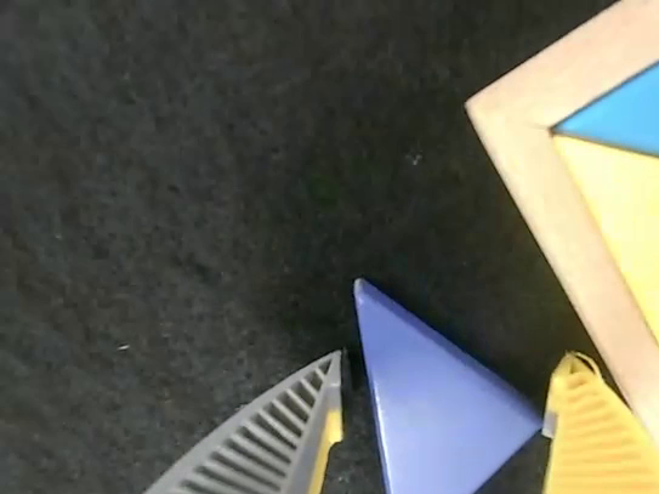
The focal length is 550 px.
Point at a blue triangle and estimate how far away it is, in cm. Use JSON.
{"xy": [452, 421], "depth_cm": 10.6}
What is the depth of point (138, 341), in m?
0.108
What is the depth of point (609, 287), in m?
0.098
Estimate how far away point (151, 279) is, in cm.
10.4
